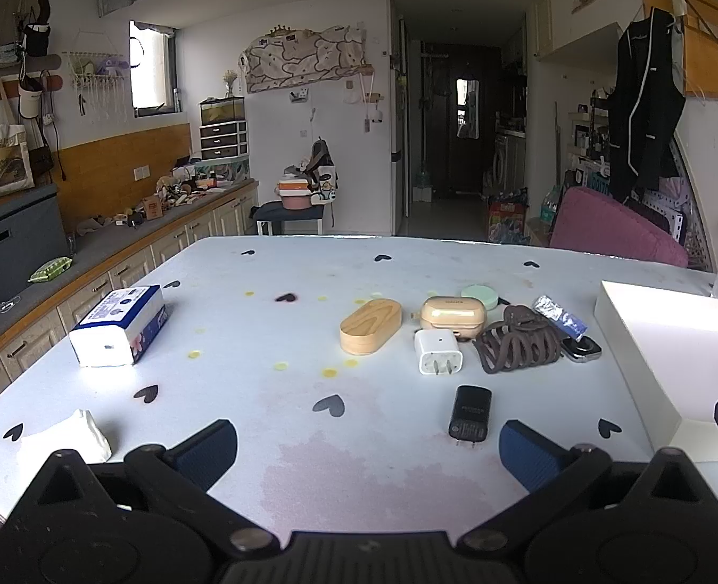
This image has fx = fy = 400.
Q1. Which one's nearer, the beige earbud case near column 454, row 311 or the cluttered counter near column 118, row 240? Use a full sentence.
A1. In the depth comparison of the beige earbud case near column 454, row 311 and the cluttered counter near column 118, row 240, the closer one is the beige earbud case.

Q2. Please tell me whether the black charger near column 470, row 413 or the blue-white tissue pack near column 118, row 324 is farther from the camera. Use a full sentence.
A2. Between the black charger near column 470, row 413 and the blue-white tissue pack near column 118, row 324, the one lying at greater depth is the blue-white tissue pack.

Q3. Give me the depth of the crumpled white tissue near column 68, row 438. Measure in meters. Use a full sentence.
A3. The crumpled white tissue near column 68, row 438 appears at a camera distance of 0.253 m.

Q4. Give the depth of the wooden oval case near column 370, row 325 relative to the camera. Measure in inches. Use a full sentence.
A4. The wooden oval case near column 370, row 325 is at a depth of 16.5 in.

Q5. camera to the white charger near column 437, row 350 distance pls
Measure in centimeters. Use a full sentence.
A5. Relative to the camera, the white charger near column 437, row 350 sits at a depth of 36.7 cm.

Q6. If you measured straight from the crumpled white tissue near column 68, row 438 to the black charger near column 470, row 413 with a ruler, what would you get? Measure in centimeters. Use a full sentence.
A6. The 3D distance between the crumpled white tissue near column 68, row 438 and the black charger near column 470, row 413 comes to 33.9 cm.

